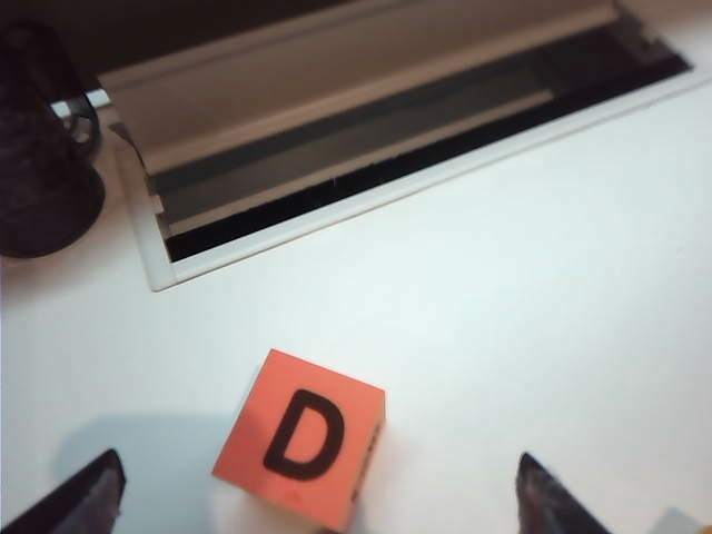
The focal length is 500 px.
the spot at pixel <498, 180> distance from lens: 311 millimetres
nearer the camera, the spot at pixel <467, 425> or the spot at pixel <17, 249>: the spot at pixel <467, 425>
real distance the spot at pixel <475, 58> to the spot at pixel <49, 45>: 272 millimetres
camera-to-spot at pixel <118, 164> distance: 326 millimetres
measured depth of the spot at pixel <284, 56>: 315 millimetres
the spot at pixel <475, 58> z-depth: 368 millimetres
